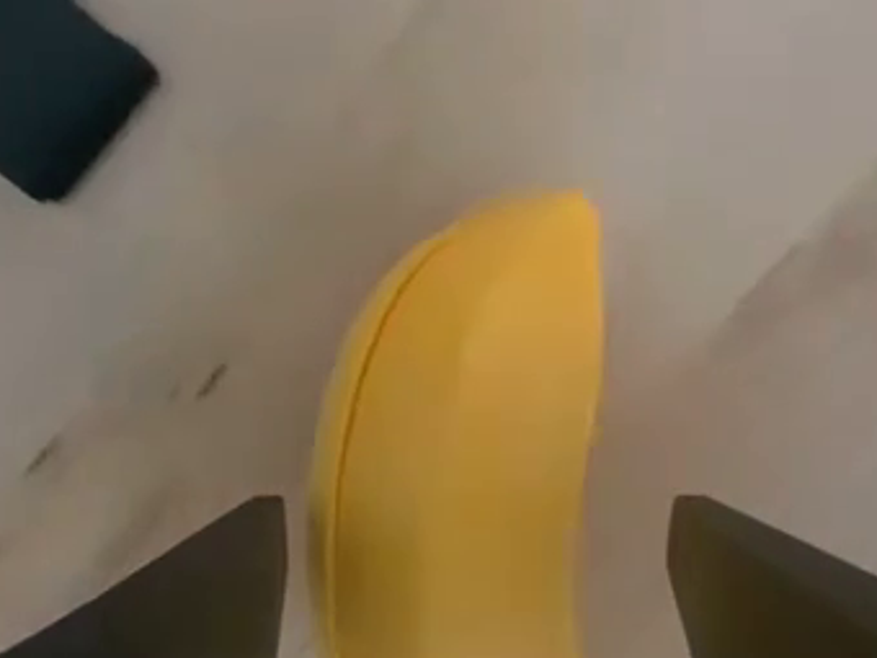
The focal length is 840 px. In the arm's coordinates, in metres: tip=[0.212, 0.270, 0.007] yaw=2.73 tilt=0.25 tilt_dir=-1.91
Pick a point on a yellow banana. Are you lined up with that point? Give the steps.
Yellow banana: pixel (465, 383)
Where the gripper would land: (492, 521)
Offset right in the picture ≈ -0.004 m
Offset up in the picture ≈ 0.020 m
Picture right, in the arm's axes = (cos(yaw), sin(yaw)) = (cos(2.73), sin(2.73)) = (-0.916, 0.400)
Picture up, in the arm's axes = (-sin(yaw), cos(yaw)) = (-0.400, -0.916)
Move = offset right · picture right + offset up · picture up = -0.004 · (-0.916, 0.400) + 0.020 · (-0.400, -0.916) = (-0.004, -0.020) m
Target = tip + move = (0.212, 0.270) + (-0.004, -0.020) = (0.208, 0.250) m
Distance to move = √((-0.004)² + (-0.020)²) = 0.02040 m
Lined up (within 0.02 m)? 0.02040 ≥ 0.02, so no
